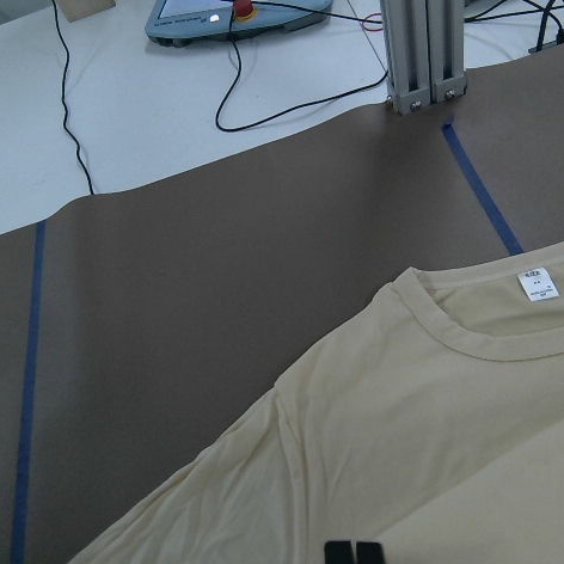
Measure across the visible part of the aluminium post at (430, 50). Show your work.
Physical size: about 6.7 cm
Opposite edges: (388, 52), (464, 50)
Size in pixels = sqrt((464 - 388)^2 + (52 - 50)^2) = 76 px
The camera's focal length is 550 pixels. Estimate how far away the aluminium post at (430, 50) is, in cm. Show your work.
Depth = focal length * physical size / size in pixels = 550 * 6.7 / 76 = 48.5 cm
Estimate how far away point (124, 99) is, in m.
0.821
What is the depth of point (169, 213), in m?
0.518
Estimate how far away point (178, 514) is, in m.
0.362
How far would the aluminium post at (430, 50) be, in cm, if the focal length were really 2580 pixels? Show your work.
Depth = focal length * physical size / size in pixels = 2580 * 6.7 / 76 = 227.4 cm
